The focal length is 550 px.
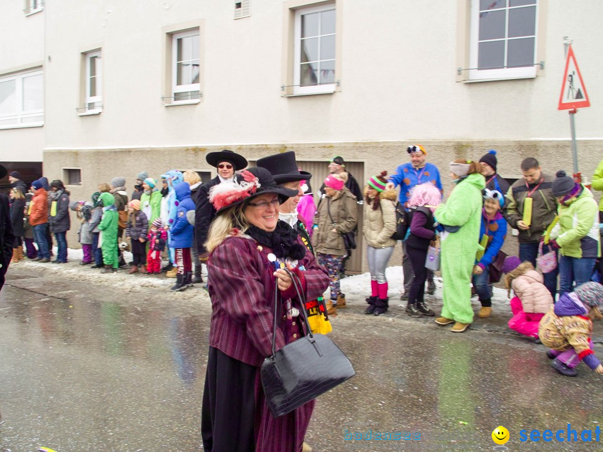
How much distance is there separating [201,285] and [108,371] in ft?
13.5

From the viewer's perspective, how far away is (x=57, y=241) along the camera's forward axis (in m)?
12.5

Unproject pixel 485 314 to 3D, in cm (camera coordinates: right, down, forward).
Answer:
(230, 110, 690)

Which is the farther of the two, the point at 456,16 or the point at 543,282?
the point at 456,16

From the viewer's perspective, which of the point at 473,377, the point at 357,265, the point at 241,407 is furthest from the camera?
the point at 357,265

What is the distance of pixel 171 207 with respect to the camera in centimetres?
928

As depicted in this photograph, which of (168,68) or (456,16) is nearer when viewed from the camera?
(456,16)

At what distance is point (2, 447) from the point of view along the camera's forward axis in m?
3.84

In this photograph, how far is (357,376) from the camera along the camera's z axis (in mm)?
5109

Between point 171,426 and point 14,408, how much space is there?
1.40 metres

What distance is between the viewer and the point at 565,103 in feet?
22.8

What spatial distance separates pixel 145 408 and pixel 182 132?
9.00 m

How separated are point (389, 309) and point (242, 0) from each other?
288 inches

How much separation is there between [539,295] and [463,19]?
4809 mm

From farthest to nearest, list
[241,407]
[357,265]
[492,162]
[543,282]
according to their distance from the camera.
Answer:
[357,265] → [492,162] → [543,282] → [241,407]

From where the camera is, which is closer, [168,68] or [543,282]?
[543,282]

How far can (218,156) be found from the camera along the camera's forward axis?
22.7 ft

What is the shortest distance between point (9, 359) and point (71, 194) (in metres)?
10.4

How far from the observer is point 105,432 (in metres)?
4.07

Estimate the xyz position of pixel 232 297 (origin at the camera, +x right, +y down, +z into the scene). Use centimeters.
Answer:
(-35, 37, 283)

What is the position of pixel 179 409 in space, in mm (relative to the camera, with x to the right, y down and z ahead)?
(-985, 1488, 4451)

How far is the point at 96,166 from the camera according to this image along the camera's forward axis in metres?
14.5

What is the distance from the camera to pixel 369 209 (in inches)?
288
